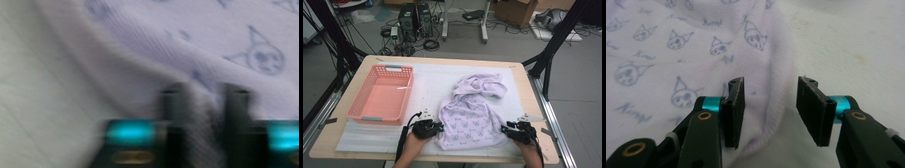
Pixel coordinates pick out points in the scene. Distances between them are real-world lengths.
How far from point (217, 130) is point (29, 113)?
64 millimetres

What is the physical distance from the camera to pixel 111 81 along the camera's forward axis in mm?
99

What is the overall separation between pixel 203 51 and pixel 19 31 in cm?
7.3

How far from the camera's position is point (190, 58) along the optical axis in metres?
0.11

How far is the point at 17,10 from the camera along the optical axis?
13.2cm

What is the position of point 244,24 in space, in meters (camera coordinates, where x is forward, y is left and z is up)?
(0.141, -0.044, 0.028)

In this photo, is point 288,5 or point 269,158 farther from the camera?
point 288,5

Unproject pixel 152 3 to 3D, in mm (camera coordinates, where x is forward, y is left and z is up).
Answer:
(133, -2, 34)

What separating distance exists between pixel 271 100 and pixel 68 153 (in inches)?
2.95

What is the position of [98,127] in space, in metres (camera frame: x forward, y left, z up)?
(0.110, 0.018, -0.016)

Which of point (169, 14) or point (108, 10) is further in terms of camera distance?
point (169, 14)

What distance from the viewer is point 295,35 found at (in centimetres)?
14.7

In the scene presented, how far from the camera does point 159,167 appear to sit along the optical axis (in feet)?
0.23

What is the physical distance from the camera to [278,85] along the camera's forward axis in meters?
0.12

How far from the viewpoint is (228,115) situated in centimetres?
8.5

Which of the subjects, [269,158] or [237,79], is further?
[237,79]

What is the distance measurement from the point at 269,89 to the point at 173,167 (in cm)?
6.1

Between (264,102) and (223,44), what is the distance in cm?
3.0

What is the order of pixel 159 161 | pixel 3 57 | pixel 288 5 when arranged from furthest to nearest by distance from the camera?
pixel 288 5, pixel 3 57, pixel 159 161

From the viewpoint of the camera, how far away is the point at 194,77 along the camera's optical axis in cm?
10.6

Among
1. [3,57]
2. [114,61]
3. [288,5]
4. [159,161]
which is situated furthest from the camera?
[288,5]

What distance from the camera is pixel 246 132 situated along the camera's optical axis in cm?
7.3

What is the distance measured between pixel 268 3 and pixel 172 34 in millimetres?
74
